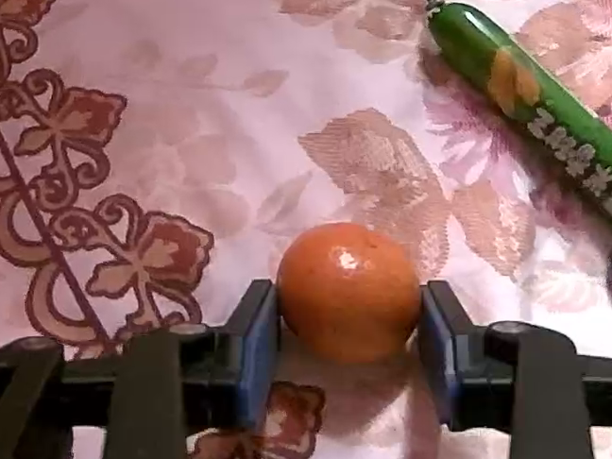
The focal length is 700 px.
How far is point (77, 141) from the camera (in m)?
0.186
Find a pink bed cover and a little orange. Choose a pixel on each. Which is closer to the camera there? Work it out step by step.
Pink bed cover: pixel (154, 41), depth ~ 21.0 cm
Little orange: pixel (348, 292), depth ~ 14.0 cm
Comparison: 14.0 < 21.0
Closer to the camera: little orange
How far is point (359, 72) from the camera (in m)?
0.210
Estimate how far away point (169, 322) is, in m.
0.159
